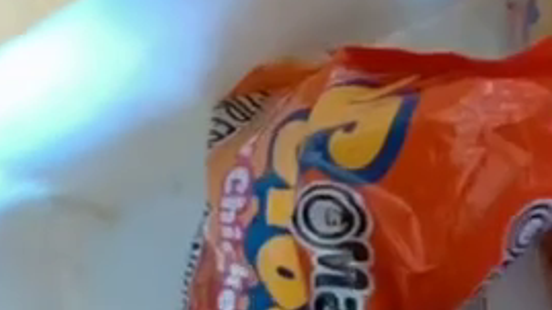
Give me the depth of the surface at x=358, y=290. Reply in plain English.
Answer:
From where the picture was taken, the surface at x=358, y=290 is about 8.2 centimeters away.
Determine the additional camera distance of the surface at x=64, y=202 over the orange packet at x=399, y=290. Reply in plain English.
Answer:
Behind the orange packet at x=399, y=290, at a greater camera distance, sits the surface at x=64, y=202, by 11.2 centimeters.
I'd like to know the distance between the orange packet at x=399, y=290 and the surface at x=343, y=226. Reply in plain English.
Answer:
As the crow flies, the orange packet at x=399, y=290 to the surface at x=343, y=226 is 1.0 centimeters.
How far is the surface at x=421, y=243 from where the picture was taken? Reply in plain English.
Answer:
The distance between the lens and the surface at x=421, y=243 is 8.2 centimeters.
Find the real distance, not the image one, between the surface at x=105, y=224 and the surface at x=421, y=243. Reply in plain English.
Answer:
The distance from the surface at x=105, y=224 to the surface at x=421, y=243 is 13.5 centimeters.
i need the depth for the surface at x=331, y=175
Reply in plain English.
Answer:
The depth of the surface at x=331, y=175 is 8.6 centimeters.
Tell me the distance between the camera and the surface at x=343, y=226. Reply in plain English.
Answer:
The z-distance from the camera to the surface at x=343, y=226 is 8.4 centimeters.
